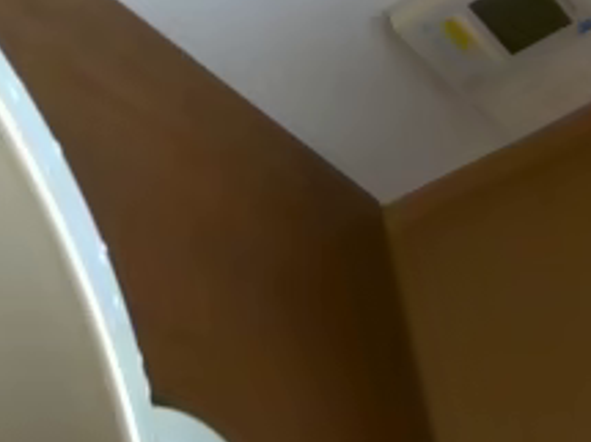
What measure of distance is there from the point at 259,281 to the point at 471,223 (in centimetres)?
28.6

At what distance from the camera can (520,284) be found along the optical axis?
823mm

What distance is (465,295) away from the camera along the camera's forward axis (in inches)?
33.44

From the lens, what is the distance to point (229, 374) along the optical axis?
0.583 metres

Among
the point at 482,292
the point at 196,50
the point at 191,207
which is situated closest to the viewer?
the point at 191,207

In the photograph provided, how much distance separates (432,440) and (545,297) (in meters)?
0.156

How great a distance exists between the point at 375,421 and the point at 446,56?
1.019 feet

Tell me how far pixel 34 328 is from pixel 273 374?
546 millimetres

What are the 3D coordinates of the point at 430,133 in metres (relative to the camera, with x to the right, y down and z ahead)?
(0.124, -0.084, 0.878)

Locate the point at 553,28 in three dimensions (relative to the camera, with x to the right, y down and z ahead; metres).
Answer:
(0.211, -0.161, 0.781)

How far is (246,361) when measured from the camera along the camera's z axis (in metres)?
0.606

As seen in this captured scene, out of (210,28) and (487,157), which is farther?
(487,157)

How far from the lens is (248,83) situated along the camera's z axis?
2.549 feet

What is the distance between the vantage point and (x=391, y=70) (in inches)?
31.28

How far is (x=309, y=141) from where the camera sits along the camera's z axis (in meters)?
0.856

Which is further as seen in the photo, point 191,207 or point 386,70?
point 386,70

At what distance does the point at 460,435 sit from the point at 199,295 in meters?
0.313

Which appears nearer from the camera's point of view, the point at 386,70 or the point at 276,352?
the point at 276,352

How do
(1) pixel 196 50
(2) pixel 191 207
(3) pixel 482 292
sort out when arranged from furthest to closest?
(3) pixel 482 292 > (1) pixel 196 50 > (2) pixel 191 207

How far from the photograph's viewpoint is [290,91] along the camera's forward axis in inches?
31.35

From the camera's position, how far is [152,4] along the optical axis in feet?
2.242

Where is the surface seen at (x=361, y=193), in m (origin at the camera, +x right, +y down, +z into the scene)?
(0.062, -0.028, 0.915)

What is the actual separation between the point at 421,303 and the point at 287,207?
18.6cm
